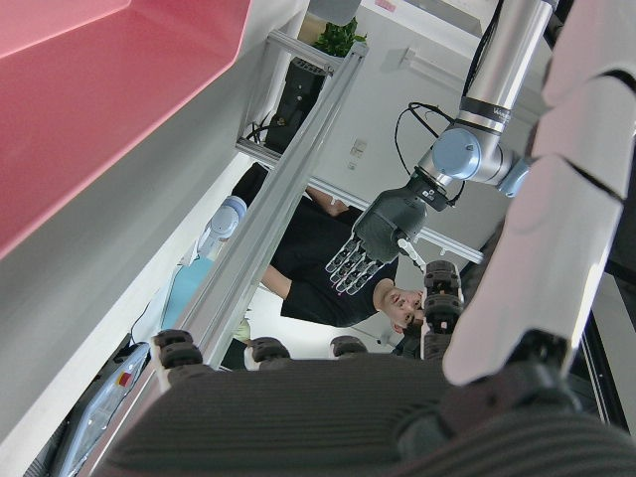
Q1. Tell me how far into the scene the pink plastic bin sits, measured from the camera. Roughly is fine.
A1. 13 inches

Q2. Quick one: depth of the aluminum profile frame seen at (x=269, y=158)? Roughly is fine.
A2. 50 inches

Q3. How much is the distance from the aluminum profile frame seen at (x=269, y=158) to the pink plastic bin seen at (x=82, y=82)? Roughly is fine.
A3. 37 inches

